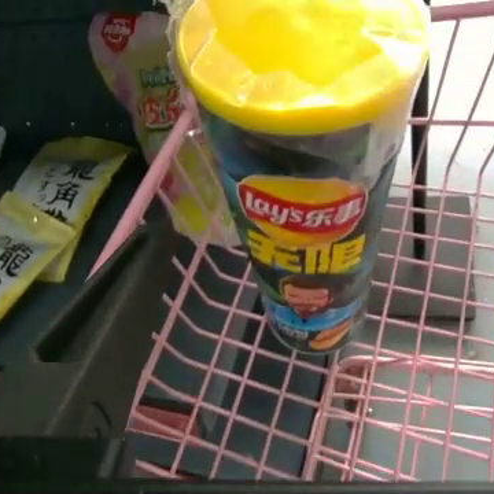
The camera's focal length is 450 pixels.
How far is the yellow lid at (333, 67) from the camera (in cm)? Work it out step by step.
True size ≈ 6.0 cm
Endpoints: (181, 67), (423, 67)
Apparent size = 423 − 181 = 242 px
Depth = focal length × true size ÷ apparent size = 450 × 6.0 ÷ 242 = 11.2 cm
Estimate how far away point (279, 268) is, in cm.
18.6
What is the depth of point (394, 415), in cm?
83.4
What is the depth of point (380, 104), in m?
0.111
